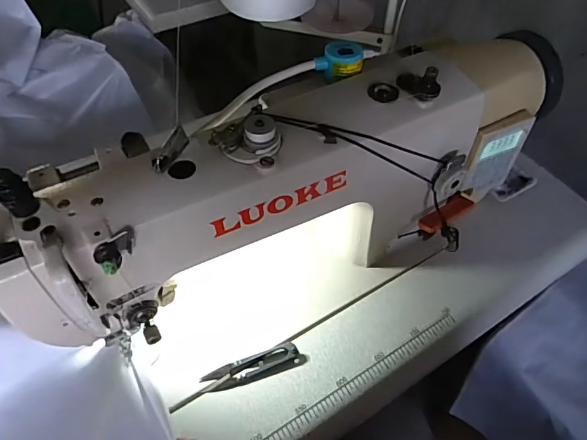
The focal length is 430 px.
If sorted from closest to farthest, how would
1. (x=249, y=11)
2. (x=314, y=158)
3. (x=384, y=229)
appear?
1. (x=314, y=158)
2. (x=384, y=229)
3. (x=249, y=11)

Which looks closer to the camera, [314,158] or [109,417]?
[314,158]

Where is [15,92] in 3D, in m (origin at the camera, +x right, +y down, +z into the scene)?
(-0.694, -0.323, 1.164)

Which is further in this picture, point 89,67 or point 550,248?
point 89,67

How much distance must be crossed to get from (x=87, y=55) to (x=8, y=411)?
3.608 feet

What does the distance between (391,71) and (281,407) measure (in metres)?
0.363

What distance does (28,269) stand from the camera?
0.307 meters

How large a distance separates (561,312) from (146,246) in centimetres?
69.3

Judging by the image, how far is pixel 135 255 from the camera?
33.3 cm

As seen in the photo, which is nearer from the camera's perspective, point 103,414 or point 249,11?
point 103,414

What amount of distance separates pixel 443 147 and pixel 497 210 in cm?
22.9

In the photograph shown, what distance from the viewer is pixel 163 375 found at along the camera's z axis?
1.532 ft

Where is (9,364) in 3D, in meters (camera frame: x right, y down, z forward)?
(-0.271, 0.140, 0.445)

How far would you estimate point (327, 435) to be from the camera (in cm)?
47.1

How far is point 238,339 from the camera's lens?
0.513 metres

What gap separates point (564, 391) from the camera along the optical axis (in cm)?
64.3

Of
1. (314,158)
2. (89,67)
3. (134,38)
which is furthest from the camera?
(134,38)

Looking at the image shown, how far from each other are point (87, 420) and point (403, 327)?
0.336m

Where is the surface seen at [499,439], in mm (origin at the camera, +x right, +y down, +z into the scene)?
(378, 401, 760)

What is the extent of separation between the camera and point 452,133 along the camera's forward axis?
1.426 ft

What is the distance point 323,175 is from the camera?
37.9 centimetres

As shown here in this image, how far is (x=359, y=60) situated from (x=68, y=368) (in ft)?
1.427

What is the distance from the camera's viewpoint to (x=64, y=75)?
4.005 feet
